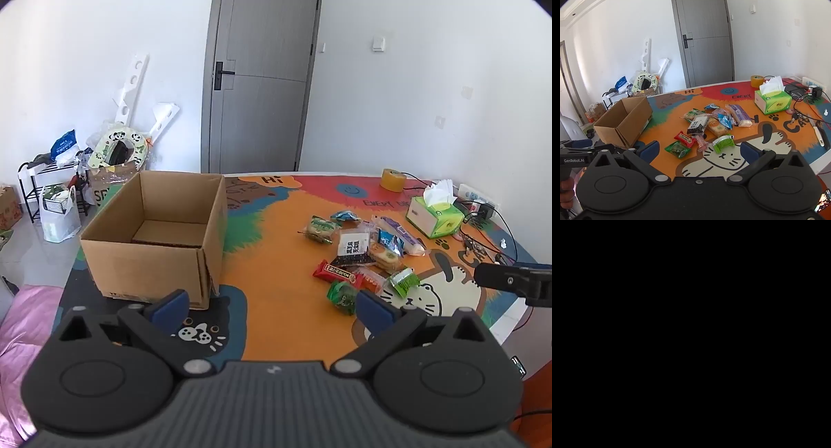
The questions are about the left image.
<question>Looking at this photo, what's the depth of the point at (122, 37)?</question>
<answer>1189 millimeters.</answer>
<question>Could you estimate how far the point at (376, 163) is from the camera?</question>
<answer>1314 millimeters.</answer>
<question>Determine the distance from the point at (222, 64) to the point at (376, 163).</question>
<answer>1307 millimeters.</answer>
<question>Let me know the depth of the point at (402, 271).</question>
<answer>358 millimeters.</answer>
<question>closest to cam between the point at (310, 349) and the point at (160, 142)?</question>
<answer>The point at (310, 349).</answer>
<question>What distance separates the point at (434, 213) from the camera?</question>
<answer>486 millimeters.</answer>
<question>Quick sanity check: the point at (222, 64) more than 650 millimeters out from the camera?</question>
<answer>Yes.</answer>
